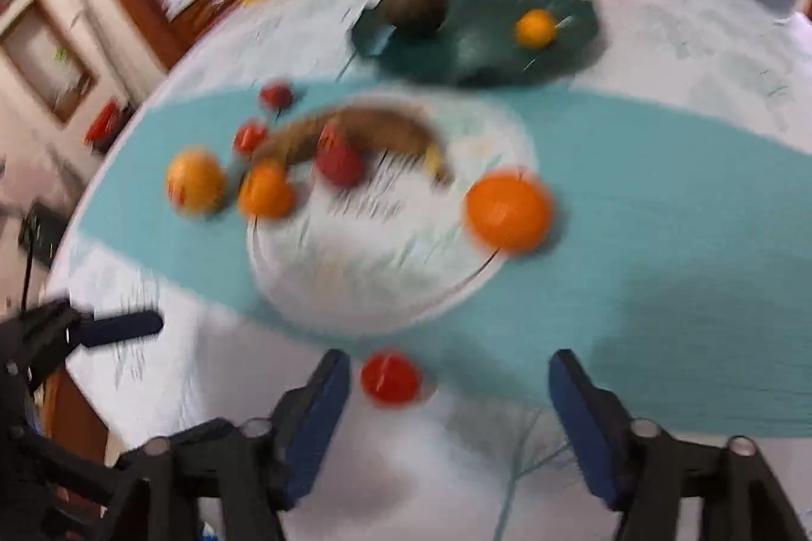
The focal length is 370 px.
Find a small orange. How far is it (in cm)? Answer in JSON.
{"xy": [509, 210], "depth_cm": 17.3}
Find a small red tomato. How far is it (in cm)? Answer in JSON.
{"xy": [389, 374], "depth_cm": 16.0}
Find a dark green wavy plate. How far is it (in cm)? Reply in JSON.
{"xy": [476, 50], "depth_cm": 28.4}
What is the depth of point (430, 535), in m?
0.14
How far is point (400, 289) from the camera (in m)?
0.20
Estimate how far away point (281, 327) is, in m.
0.20
